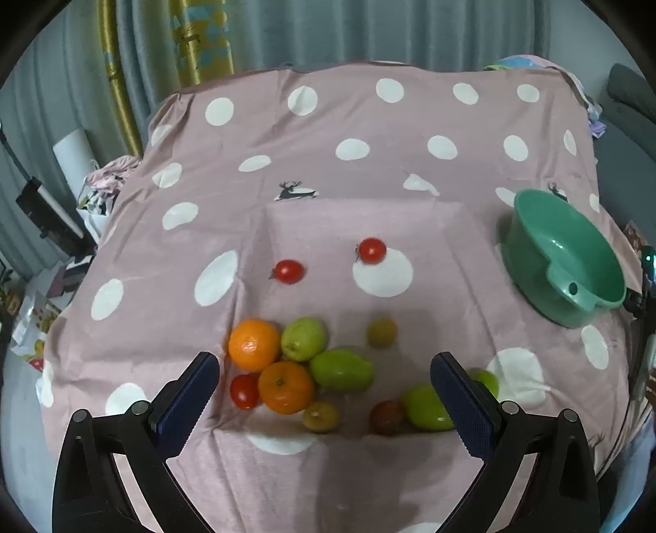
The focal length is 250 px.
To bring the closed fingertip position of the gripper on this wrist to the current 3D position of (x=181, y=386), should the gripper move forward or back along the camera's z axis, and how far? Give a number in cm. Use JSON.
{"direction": "back", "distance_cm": 5.1}

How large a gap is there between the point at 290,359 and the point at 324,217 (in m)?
0.188

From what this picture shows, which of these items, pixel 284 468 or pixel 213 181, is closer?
pixel 284 468

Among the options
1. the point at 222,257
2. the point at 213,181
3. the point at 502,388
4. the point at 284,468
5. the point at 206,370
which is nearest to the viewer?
the point at 206,370

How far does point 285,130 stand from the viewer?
48.0 centimetres

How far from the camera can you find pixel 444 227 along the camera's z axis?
29.8cm

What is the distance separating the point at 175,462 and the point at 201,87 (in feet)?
2.263

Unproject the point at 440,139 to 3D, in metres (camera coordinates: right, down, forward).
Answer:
(0.254, -0.312, 0.455)

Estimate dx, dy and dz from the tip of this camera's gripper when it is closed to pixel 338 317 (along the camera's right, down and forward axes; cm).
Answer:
(1.2, 0.2, 11.6)

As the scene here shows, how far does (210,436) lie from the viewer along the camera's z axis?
0.147m

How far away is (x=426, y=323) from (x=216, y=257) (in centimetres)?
25.2

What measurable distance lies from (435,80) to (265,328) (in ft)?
2.156

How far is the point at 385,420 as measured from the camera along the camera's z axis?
0.160m

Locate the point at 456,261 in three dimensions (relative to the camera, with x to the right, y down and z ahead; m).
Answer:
(0.151, -0.021, 0.263)

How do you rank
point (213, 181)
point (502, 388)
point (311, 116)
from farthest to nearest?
point (311, 116) → point (213, 181) → point (502, 388)

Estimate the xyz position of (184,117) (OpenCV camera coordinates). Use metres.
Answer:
(-0.327, -0.376, 0.425)

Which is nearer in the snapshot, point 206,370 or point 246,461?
point 206,370

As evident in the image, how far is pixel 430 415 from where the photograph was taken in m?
0.152

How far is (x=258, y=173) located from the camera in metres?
0.441

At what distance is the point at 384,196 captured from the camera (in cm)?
35.2

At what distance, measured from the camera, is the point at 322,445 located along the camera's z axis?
144mm

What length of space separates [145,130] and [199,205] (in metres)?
0.678

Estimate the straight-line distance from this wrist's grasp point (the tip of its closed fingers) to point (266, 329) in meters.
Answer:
0.085

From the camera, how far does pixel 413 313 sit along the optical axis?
24.2cm

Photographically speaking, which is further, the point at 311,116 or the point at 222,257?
the point at 311,116

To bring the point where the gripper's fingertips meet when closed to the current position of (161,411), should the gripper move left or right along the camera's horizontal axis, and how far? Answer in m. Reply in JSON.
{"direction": "left", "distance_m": 0.056}

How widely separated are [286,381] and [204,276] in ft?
0.567
